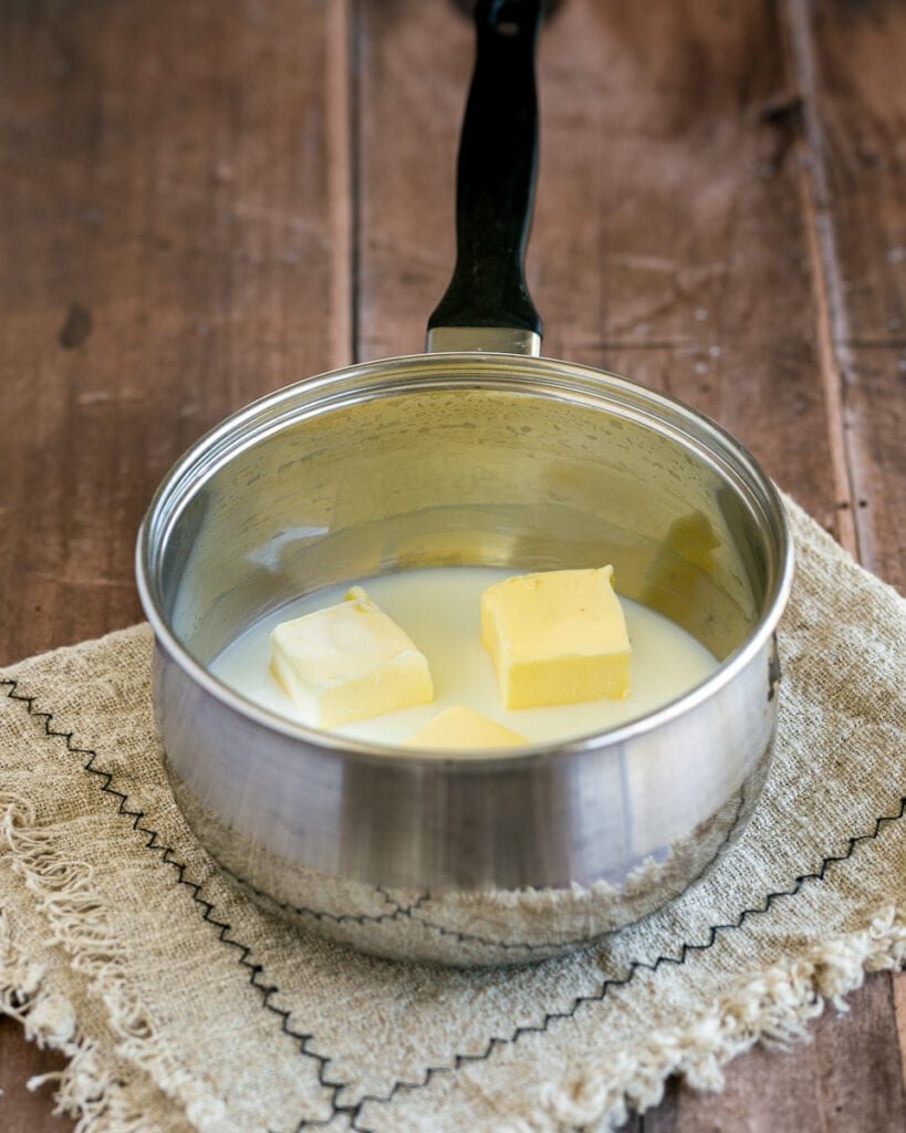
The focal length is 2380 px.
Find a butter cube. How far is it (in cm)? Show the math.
Pixel: (347, 663)
Endpoints: (272, 652), (430, 675)
Apparent size = √((430 − 272)² + (675 − 652)²) = 160 px
Real size ≈ 4.2 cm
Distance from the camera = focal length × real size ÷ apparent size = 2380 × 4.2 ÷ 160 = 62.5 cm
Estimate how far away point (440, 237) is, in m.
0.861
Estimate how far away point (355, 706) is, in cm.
61.5
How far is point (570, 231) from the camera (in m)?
0.863
